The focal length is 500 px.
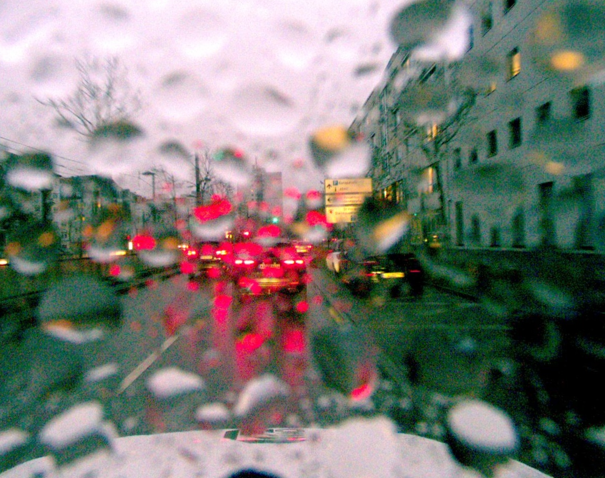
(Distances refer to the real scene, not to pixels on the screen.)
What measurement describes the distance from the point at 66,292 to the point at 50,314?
2584mm

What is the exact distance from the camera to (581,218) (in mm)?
21408

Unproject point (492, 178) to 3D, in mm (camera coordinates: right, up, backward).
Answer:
(10481, 3336, -29015)

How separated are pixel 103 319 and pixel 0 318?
1861 millimetres

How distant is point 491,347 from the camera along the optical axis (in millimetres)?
6721

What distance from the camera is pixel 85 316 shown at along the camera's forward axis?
10029mm

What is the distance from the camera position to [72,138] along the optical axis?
49.1ft

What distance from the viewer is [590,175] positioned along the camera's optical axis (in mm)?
20615

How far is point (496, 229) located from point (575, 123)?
9067 millimetres

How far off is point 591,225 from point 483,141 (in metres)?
10.7

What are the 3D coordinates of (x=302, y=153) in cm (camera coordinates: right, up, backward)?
(-17, 480, -2838)

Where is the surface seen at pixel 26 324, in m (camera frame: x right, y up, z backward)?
(-5.26, -1.59, -8.90)

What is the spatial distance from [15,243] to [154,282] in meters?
67.3

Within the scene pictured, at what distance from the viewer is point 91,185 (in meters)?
16.3

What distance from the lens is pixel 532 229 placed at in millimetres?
24913

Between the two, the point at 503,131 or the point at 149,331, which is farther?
the point at 503,131

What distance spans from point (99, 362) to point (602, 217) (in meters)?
19.3

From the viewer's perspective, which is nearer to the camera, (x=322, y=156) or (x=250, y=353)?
(x=250, y=353)

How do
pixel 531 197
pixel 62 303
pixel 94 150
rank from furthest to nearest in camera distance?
pixel 531 197, pixel 94 150, pixel 62 303

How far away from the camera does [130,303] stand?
12.2 m

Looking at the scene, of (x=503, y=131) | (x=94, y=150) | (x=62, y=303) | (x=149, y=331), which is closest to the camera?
(x=149, y=331)

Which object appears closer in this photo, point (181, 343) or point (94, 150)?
point (181, 343)

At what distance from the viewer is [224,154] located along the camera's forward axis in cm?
4166
